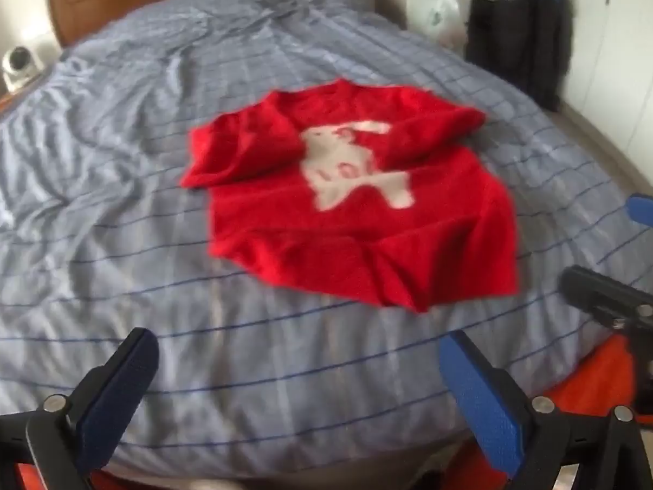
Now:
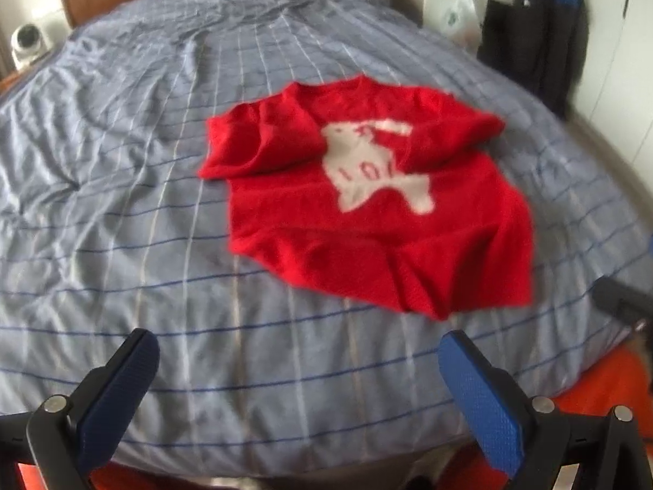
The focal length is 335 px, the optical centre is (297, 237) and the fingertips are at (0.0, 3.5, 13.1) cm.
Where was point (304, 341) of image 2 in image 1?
[285, 339]
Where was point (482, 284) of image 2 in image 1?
[463, 275]
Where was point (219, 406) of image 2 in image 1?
[203, 406]
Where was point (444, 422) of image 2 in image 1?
[434, 417]
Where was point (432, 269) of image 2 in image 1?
[410, 262]
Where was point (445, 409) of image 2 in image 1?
[433, 403]
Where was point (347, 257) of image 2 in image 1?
[323, 254]
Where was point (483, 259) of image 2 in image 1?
[463, 250]
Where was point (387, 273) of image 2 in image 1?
[364, 269]
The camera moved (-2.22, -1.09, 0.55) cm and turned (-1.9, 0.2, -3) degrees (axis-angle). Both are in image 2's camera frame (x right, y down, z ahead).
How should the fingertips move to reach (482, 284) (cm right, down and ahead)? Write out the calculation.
In image 1: (463, 275)
Lens distortion: too large to triangulate
Depth ≈ 28.5 cm
Right of the camera ≈ 17.7 cm
Down from the camera ≈ 4.6 cm
Offset = (right, down, depth) - fingertips = (17.7, 4.6, 28.5) - (0.0, 3.5, 13.1) = (17.7, 1.1, 15.4) cm
If I closed now, would that point be between the fingertips? no
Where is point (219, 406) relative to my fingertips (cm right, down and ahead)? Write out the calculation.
In image 1: (203, 406)
Lens distortion: too large to triangulate
Depth ≈ 25.2 cm
Right of the camera ≈ -6.6 cm
Down from the camera ≈ 14.4 cm
Offset = (right, down, depth) - fingertips = (-6.6, 14.4, 25.2) - (0.0, 3.5, 13.1) = (-6.6, 10.9, 12.1) cm
If I closed now, would that point be between the fingertips? no
